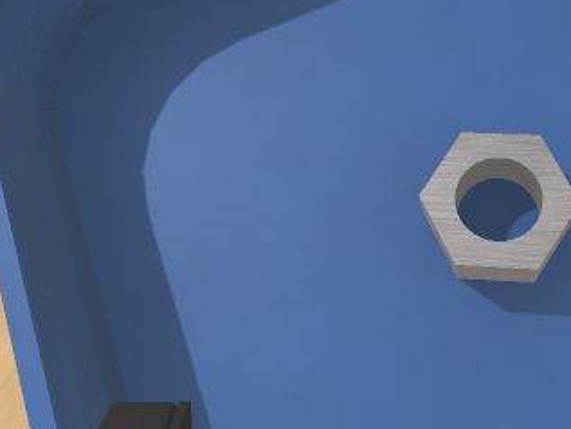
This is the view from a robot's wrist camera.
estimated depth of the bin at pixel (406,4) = 28 cm
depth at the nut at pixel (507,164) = 25 cm
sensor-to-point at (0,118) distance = 25 cm
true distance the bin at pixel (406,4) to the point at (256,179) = 8 cm
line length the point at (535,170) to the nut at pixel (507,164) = 1 cm
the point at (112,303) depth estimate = 28 cm
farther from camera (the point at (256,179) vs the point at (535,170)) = the point at (256,179)
